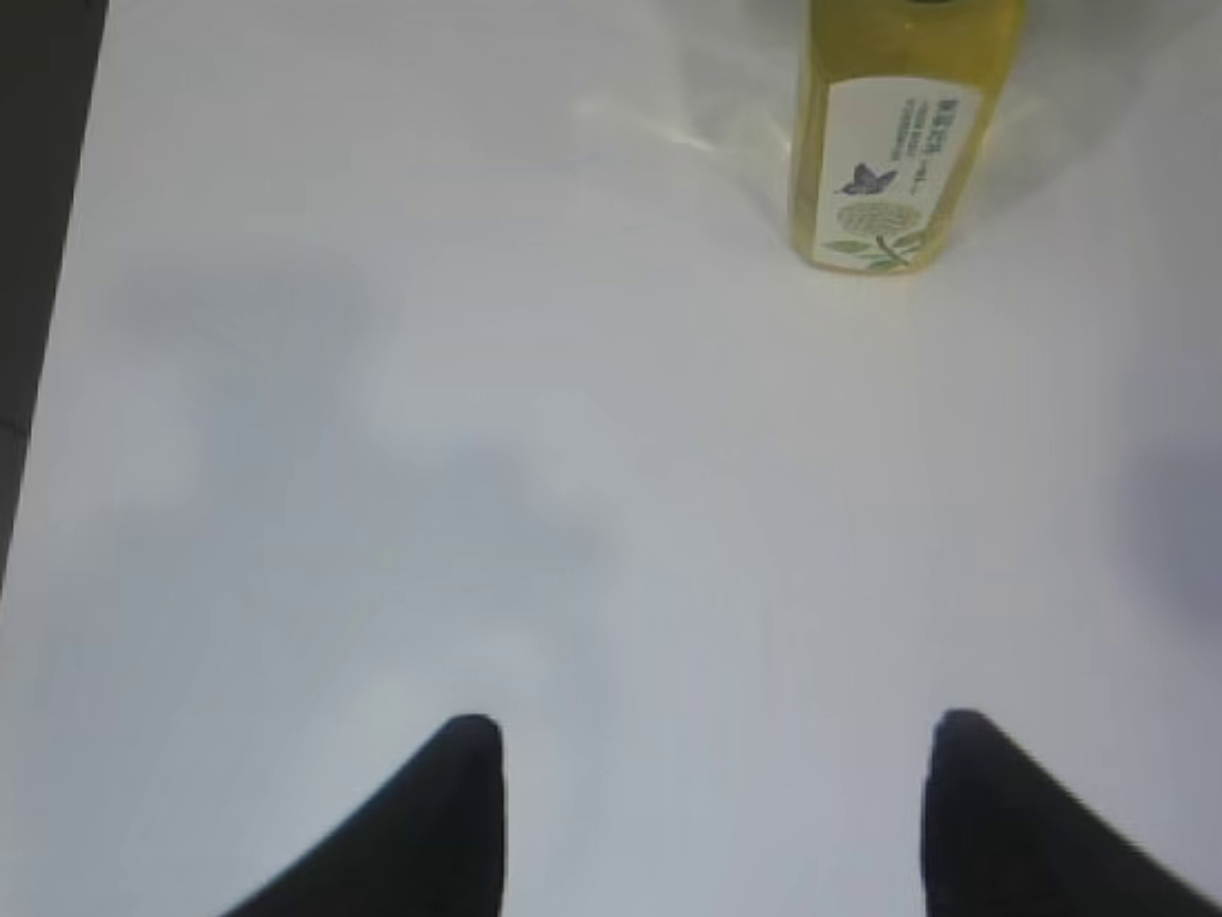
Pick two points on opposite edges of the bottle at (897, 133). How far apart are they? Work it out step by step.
True size ≈ 5.7 cm
Edge pixels: (797, 124), (981, 141)
Size in pixels = √((981 - 797)² + (141 - 124)²) = 185 px
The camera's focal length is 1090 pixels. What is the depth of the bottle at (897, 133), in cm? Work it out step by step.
Distance = focal length × true size / size in pixels = 1090 × 5.7 / 185 = 33.6 cm
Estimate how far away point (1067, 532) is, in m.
0.402
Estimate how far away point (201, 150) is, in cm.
45.5
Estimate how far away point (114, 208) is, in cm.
45.1
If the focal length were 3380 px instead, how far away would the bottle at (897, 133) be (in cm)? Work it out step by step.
Distance = focal length × true size / size in pixels = 3380 × 5.7 / 185 = 104.1 cm
